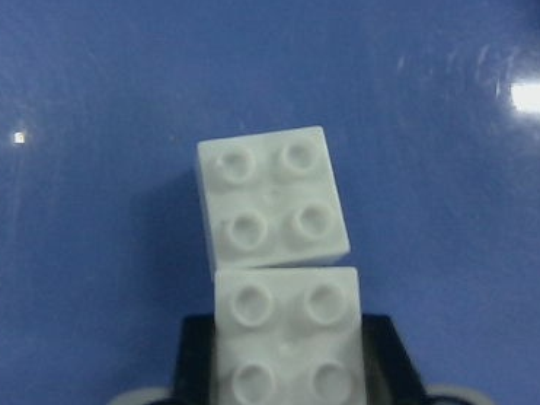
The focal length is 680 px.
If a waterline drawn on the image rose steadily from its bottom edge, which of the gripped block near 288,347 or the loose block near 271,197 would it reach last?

The loose block.

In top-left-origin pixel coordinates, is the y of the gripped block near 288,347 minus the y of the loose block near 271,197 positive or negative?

Positive.

